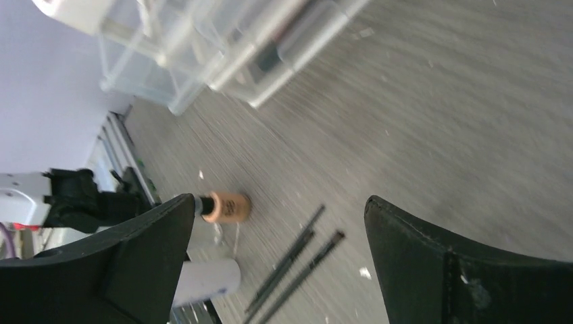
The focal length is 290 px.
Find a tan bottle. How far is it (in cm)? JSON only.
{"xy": [226, 206], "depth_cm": 33.7}
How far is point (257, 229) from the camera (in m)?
0.357
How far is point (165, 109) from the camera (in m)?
0.554
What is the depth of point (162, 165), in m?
0.525
